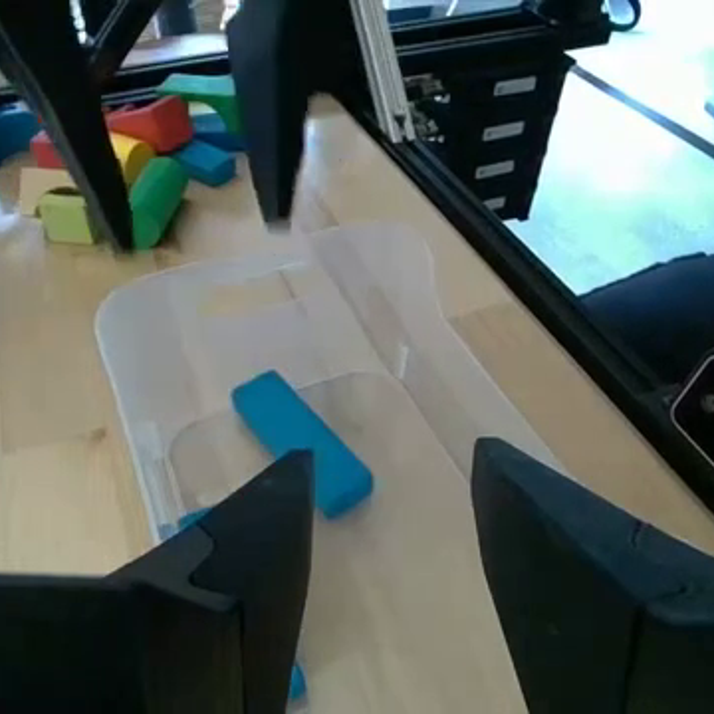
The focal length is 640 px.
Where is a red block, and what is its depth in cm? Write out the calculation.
Location: (159, 125)
Edges: (127, 136), (190, 118)
Span in the image = √((190 − 127)² + (136 − 118)²) = 66 px
Real span ≈ 4.6 cm
Depth = focal length × real span / span in the image = 640 × 4.6 / 66 = 44.6 cm
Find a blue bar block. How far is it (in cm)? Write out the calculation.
Location: (209, 161)
Edges: (177, 151), (236, 176)
Span in the image = √((236 − 177)² + (176 − 151)²) = 64 px
Real span ≈ 4.6 cm
Depth = focal length × real span / span in the image = 640 × 4.6 / 64 = 46.0 cm
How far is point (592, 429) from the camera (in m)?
0.302
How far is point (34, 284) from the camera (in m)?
0.382
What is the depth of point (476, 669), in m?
0.229
